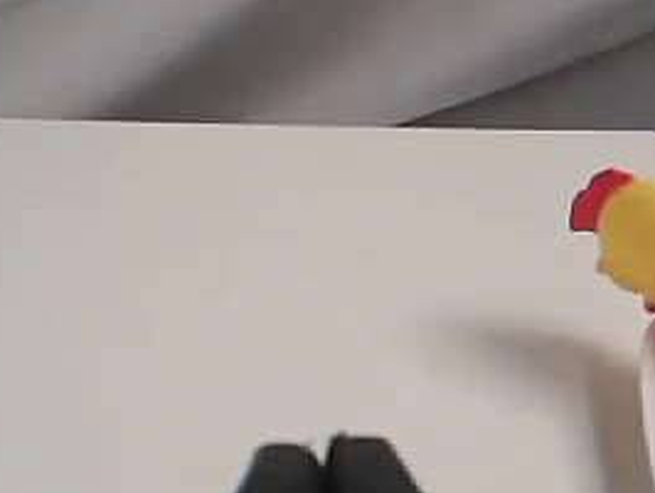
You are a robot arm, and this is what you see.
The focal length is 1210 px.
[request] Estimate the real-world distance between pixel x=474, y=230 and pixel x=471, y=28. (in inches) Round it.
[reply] 12
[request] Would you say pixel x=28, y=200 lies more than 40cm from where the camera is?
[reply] yep
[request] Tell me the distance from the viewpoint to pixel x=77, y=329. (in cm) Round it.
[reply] 50
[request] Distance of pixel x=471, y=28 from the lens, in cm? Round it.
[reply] 84
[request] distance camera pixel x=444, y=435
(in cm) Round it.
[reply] 44
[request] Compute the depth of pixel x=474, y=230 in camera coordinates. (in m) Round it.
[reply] 0.57
